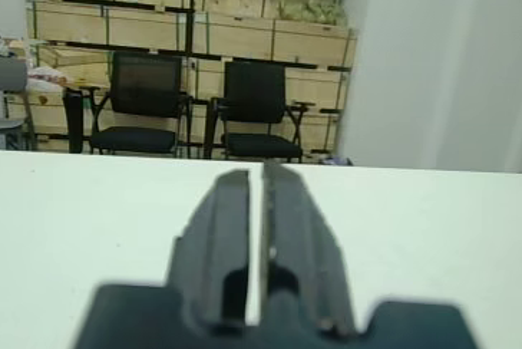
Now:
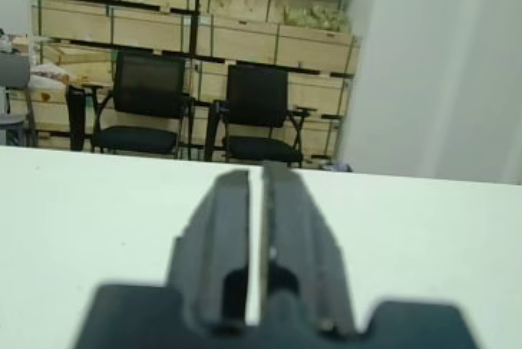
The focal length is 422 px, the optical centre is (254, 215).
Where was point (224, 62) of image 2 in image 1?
[220, 59]
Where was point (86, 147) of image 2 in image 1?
[85, 149]
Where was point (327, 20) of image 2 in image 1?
[323, 14]
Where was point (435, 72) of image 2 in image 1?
[433, 63]
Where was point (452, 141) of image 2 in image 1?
[452, 132]
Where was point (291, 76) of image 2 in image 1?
[289, 71]
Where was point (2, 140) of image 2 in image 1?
[1, 144]
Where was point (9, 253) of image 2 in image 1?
[6, 258]
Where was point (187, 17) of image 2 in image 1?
[182, 16]
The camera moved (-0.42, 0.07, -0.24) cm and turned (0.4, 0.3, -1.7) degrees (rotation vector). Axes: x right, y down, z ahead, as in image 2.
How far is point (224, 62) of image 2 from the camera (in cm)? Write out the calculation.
Same point in image 1: (220, 59)
Lens distortion: small
Corrected for the turn = (220, 59) rotated by (-0.4, -0.3, 1.7) degrees = (222, 61)
Shift in x = 222 − 224 = -2 px, too small to triangulate
Depth ≈ 265.7 cm
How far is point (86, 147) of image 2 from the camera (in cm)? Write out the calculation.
Same point in image 1: (85, 149)
Lens distortion: small
Corrected for the turn = (85, 149) rotated by (-0.4, -0.3, 1.7) degrees = (85, 147)
Shift in x = 85 − 86 = -1 px, too small to triangulate
Depth ≈ 238.9 cm
